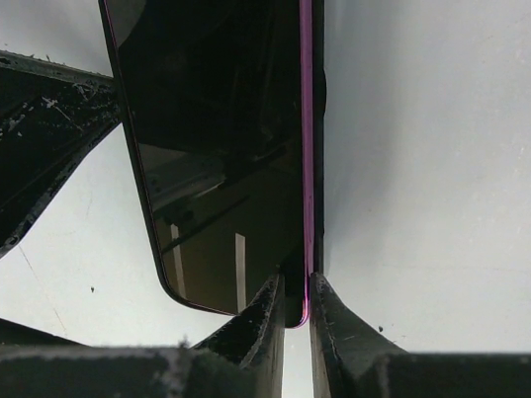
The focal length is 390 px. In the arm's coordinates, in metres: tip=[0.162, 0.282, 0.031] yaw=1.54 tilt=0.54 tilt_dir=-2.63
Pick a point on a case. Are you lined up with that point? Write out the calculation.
Case: pixel (318, 99)
Where the gripper would land: (299, 279)
Error right in the picture ≈ 0.005 m
Error up in the picture ≈ 0.066 m
Picture right, in the arm's axes = (cos(yaw), sin(yaw)) = (cos(1.54), sin(1.54)) = (0.031, 1.000)
Picture up, in the arm's axes = (-sin(yaw), cos(yaw)) = (-1.000, 0.031)
Move = error right × picture right + error up × picture up = 0.005 × (0.031, 1.000) + 0.066 × (-1.000, 0.031) = (-0.066, 0.007) m
New position = tip + move = (0.162, 0.282) + (-0.066, 0.007) = (0.096, 0.289) m
Distance to move = √((-0.066)² + 0.007²) = 0.066 m
Lined up (within 0.02 m)? 0.066 ≥ 0.02, so no
